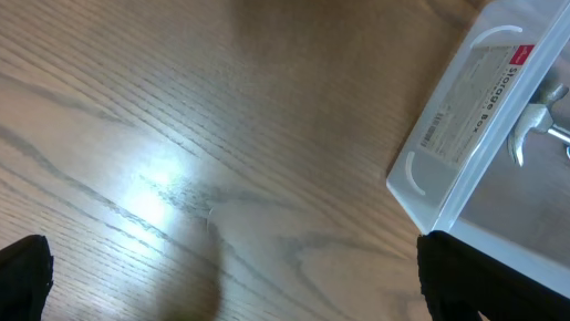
[request] Give me the fingertip distance to the hammer.
[reply] 0.286 m
[request] teleop check: sideways distance from claw to the container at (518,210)?
[reply] 0.230 m right
[request] How far in front of the tool tip does the container sit along the gripper's pointing direction, ignoring sideways offset?
[reply] 0.167 m
